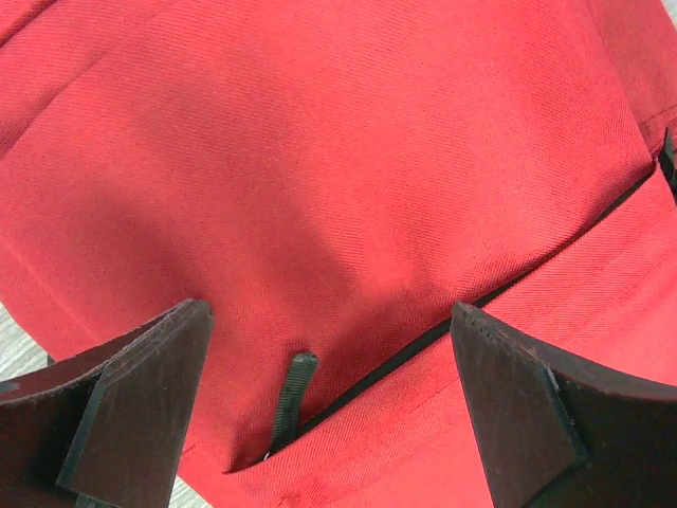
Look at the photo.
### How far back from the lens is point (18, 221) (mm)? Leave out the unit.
139

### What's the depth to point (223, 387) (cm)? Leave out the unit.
16.3

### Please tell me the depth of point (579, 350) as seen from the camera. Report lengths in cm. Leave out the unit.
20.7

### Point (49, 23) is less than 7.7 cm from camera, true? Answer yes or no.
No.

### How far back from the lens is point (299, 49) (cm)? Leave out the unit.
14.1

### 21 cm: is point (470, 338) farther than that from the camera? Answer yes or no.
No.

